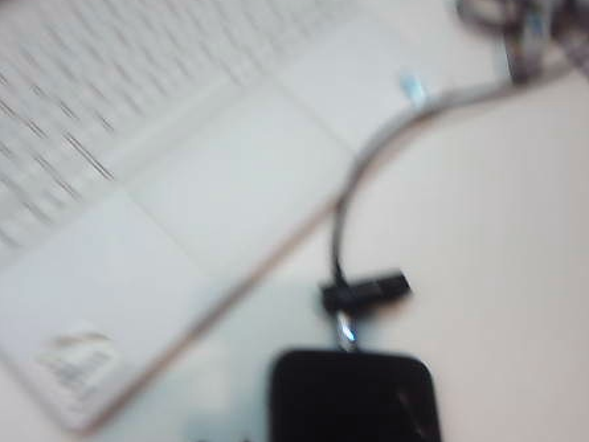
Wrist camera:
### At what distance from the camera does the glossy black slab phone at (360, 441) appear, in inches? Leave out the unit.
10.7

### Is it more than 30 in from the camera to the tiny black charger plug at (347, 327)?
no

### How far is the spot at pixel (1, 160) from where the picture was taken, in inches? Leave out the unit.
11.6

